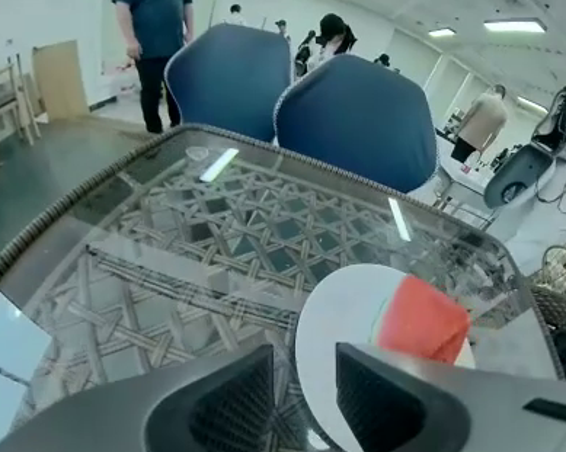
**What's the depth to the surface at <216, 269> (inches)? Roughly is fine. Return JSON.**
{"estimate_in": 7}

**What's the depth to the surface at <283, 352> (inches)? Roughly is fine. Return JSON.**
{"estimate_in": 5}

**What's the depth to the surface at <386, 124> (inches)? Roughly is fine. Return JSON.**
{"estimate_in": 20}

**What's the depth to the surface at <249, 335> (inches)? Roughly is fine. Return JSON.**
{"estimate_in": 5}

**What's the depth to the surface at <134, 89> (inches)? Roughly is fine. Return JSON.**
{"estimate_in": 111}

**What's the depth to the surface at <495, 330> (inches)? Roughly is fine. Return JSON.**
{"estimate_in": 7}

